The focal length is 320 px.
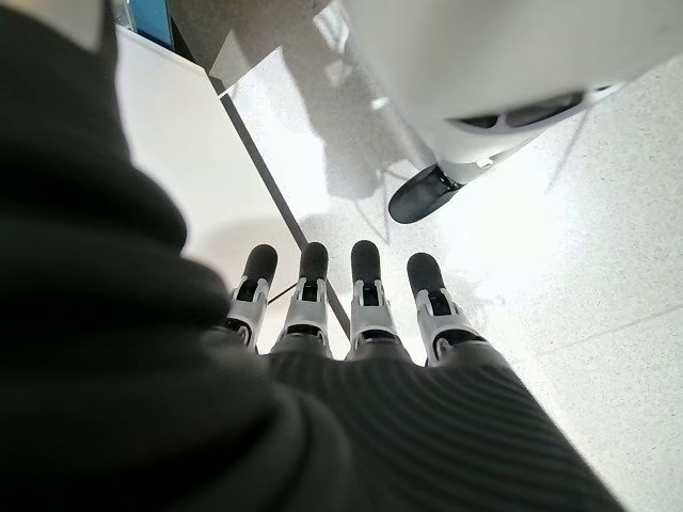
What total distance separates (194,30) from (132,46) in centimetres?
25.2

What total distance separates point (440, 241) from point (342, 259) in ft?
0.560

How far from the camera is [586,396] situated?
49.2cm

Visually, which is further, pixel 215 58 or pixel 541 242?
pixel 215 58

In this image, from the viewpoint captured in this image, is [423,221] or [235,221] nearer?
[235,221]

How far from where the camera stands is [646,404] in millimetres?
467

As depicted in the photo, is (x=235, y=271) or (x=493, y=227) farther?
(x=493, y=227)

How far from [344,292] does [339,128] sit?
11.49 inches

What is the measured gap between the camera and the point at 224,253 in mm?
371

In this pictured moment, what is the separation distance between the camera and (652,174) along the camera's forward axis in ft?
1.394

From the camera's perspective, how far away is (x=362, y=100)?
0.533 m

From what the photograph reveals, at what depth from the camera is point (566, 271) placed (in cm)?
48.0

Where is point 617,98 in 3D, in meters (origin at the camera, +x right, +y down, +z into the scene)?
(0.419, -0.219, 0.426)

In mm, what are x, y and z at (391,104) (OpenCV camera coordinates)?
(127, -252, 520)

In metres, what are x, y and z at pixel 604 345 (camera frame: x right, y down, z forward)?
(0.445, 0.135, 0.476)

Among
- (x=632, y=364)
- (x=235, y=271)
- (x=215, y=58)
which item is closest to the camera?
(x=235, y=271)

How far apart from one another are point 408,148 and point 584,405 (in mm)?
499

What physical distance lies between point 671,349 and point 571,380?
0.465ft

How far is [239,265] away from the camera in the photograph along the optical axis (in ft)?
1.255

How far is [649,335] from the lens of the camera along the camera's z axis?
1.495 feet

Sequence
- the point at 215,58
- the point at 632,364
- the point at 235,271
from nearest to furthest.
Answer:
the point at 235,271 < the point at 632,364 < the point at 215,58

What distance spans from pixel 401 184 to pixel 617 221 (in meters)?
0.309

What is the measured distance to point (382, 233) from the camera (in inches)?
21.87
